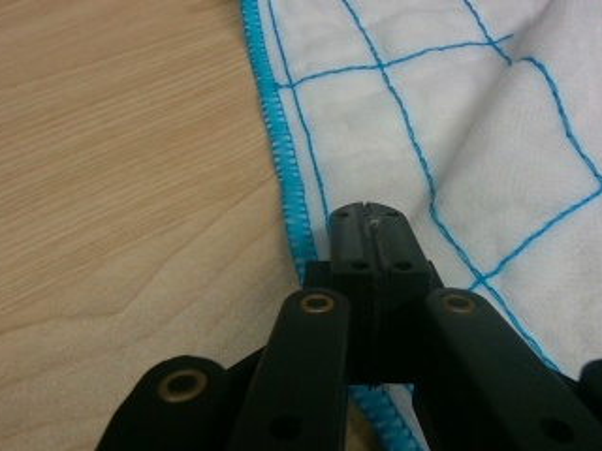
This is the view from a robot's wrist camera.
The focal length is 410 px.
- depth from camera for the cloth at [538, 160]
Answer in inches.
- About 5.0 inches.
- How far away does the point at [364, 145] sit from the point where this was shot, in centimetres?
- About 13.3 centimetres.
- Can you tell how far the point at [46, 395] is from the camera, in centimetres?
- About 10.2 centimetres.
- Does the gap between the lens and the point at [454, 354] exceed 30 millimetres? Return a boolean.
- True
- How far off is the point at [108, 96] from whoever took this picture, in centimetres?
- About 15.0 centimetres.
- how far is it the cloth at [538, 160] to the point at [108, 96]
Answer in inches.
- About 5.9 inches.
